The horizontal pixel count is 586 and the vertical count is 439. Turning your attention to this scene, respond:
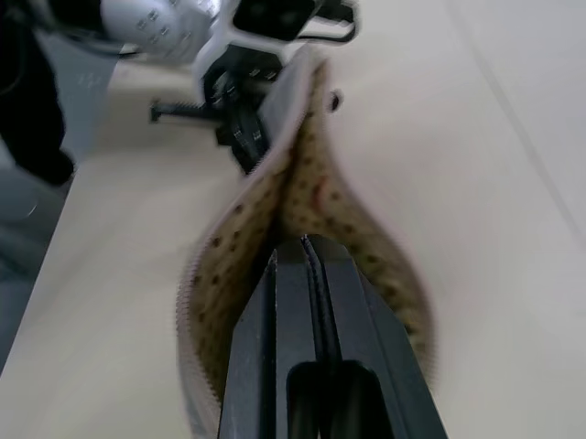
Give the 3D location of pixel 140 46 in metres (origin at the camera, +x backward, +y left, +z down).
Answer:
(-0.263, 0.108, -0.127)

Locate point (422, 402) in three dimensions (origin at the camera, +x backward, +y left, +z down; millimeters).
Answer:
(-56, -21, 29)

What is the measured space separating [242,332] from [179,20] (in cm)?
25.2

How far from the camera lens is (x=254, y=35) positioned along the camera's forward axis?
8.10 inches

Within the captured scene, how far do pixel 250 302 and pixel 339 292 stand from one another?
0.057ft

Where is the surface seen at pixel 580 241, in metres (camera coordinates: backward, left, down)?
(-0.273, -0.224, 0.017)

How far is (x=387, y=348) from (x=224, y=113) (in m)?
0.175

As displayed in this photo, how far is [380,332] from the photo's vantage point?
64 mm

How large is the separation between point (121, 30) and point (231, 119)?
0.415 feet

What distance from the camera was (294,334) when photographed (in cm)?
6.1

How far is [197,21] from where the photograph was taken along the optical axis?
252mm

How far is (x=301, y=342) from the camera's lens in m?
0.060

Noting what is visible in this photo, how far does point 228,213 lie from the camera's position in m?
0.120

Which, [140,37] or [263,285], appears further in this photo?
[140,37]

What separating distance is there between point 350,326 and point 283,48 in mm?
193

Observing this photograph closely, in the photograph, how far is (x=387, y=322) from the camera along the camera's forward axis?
0.217 feet

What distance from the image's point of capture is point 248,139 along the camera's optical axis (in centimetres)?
18.9

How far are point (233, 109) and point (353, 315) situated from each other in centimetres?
16.3

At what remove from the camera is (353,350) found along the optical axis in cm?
6.0
